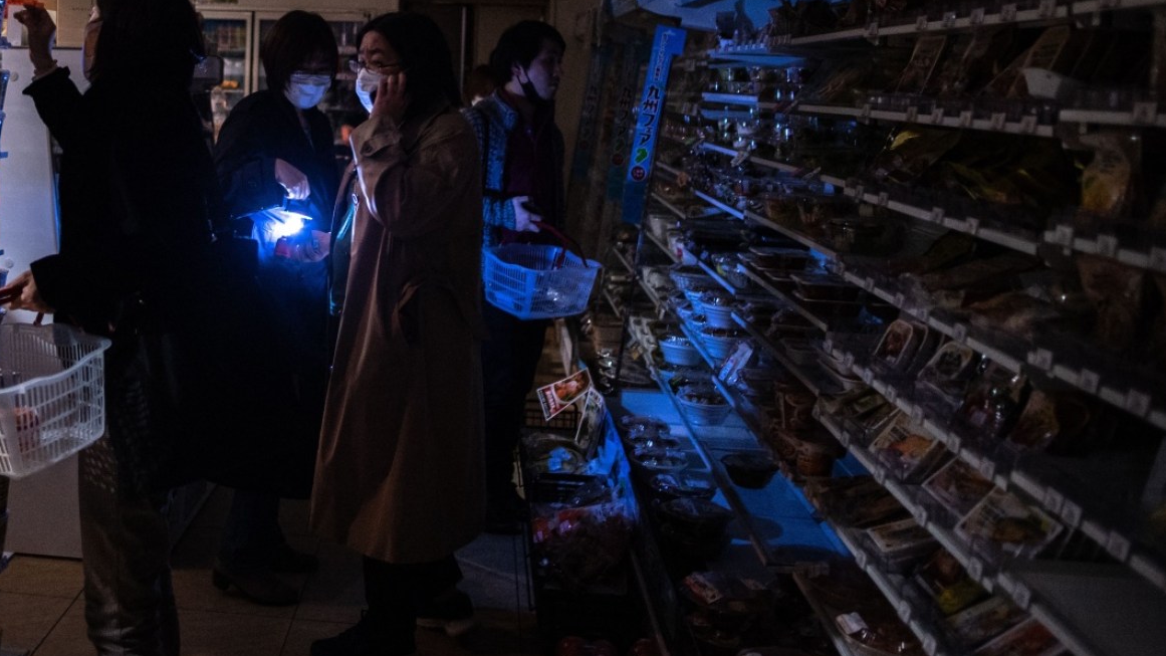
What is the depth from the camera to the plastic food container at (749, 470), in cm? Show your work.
Opposite edges: (723, 466), (779, 467)
True span parallel to the image plane ≈ 18.0 cm
Span in pixels = √((779 − 723)² + (467 − 466)²) = 56 px
Focal length ≈ 1000 px
Depth = focal length × true span ÷ span in pixels = 1000 × 18.0 ÷ 56 = 321.4 cm
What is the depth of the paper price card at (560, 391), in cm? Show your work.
Opposite edges: (540, 406), (591, 382)
True span parallel to the image plane ≈ 23.2 cm
Span in pixels = √((591 − 540)² + (406 − 382)²) = 56 px
Depth = focal length × true span ÷ span in pixels = 1000 × 23.2 ÷ 56 = 414.3 cm
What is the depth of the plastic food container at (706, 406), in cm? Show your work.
Opposite edges: (679, 405), (731, 408)
True span parallel to the image plane ≈ 19.7 cm
Span in pixels = √((731 − 679)² + (408 − 405)²) = 52 px
Depth = focal length × true span ÷ span in pixels = 1000 × 19.7 ÷ 52 = 378.8 cm
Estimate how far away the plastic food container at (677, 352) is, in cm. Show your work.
Opposite edges: (660, 350), (697, 350)
True span parallel to the image plane ≈ 16.1 cm
Span in pixels = 697 − 660 = 37 px
Depth = focal length × true span ÷ span in pixels = 1000 × 16.1 ÷ 37 = 435.1 cm
